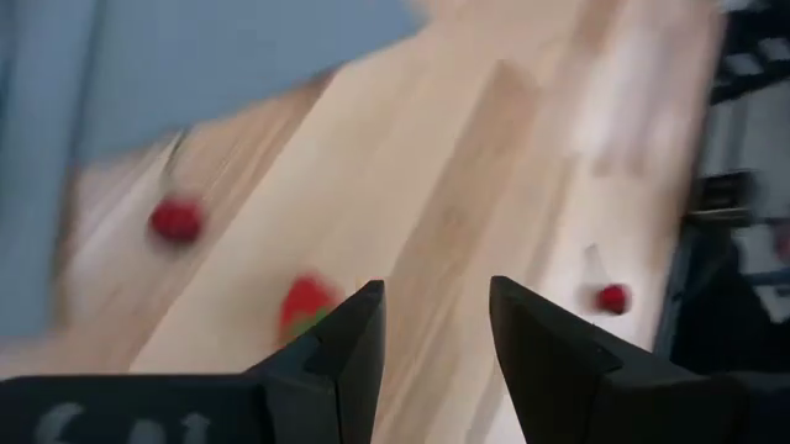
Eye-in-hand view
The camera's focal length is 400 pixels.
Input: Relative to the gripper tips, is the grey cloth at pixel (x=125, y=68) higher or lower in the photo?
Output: Higher
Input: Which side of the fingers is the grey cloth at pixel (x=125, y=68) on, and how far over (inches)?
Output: Left: 5.4 inches
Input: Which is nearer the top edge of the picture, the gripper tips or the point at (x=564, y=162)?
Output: The point at (x=564, y=162)
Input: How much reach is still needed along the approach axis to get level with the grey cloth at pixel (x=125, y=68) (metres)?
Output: About 0.101 metres
